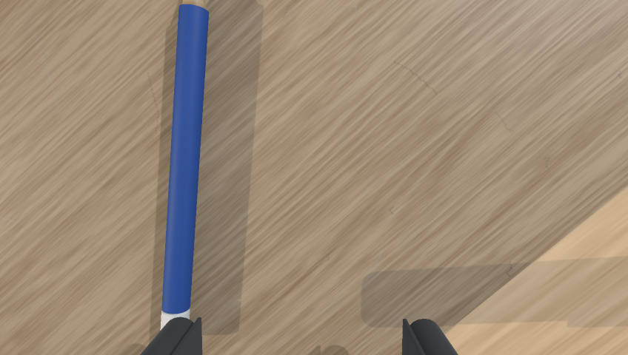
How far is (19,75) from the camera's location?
12.2 cm

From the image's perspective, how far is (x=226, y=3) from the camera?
12.0cm

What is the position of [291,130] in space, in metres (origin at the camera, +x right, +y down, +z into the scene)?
(-0.008, -0.017, 0.124)

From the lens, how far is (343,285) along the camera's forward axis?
0.422 ft

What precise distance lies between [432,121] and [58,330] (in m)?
0.163

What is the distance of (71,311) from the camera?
0.426ft

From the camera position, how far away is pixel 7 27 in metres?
0.121

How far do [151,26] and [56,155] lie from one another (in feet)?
0.195

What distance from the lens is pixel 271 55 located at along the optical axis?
121mm

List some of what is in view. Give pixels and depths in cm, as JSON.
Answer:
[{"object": "pen", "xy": [184, 158], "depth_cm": 11.5}]

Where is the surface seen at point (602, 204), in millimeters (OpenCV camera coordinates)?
(108, 10, 125)

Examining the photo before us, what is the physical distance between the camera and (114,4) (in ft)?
0.394

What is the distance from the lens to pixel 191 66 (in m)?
0.113

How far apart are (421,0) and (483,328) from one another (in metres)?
0.125

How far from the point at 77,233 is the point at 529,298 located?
0.175 m
